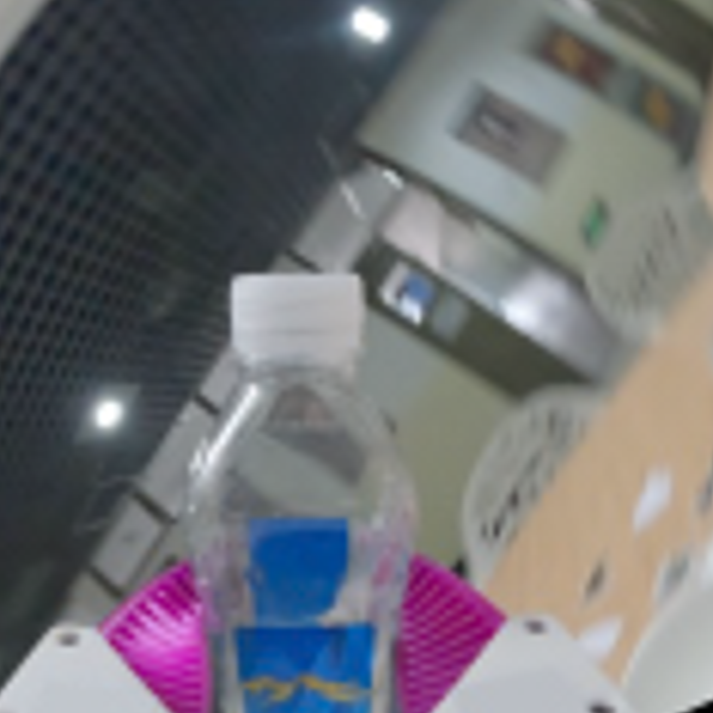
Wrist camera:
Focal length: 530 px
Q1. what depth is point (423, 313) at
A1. 460.1 centimeters.

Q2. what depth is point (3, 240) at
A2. 182.6 centimeters.

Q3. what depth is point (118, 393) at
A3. 329.7 centimeters.

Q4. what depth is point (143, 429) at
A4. 389.4 centimeters.

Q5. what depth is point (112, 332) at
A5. 287.0 centimeters.

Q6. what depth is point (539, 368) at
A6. 443.4 centimeters.

